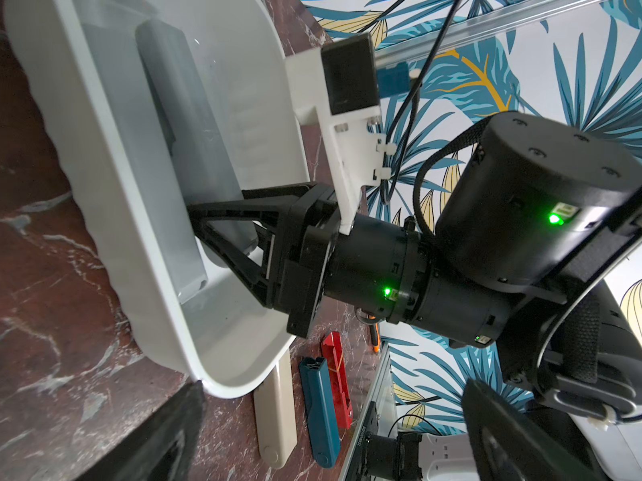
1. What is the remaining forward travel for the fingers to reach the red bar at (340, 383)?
Roughly 22 centimeters
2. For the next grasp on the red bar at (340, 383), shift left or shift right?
Right
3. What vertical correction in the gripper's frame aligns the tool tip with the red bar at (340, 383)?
Down: 30 centimeters
